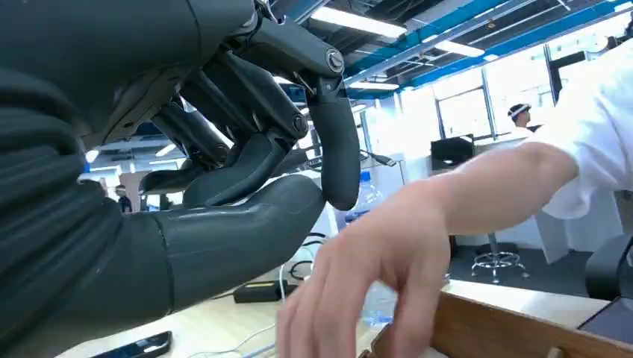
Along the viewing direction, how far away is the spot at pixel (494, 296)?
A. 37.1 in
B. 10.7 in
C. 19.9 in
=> C. 19.9 in
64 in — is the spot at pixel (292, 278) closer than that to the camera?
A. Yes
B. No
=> A. Yes
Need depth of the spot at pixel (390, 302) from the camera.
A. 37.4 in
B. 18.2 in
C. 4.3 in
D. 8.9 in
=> B. 18.2 in
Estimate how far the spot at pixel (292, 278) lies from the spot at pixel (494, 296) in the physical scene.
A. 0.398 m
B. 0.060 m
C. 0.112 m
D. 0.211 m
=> A. 0.398 m
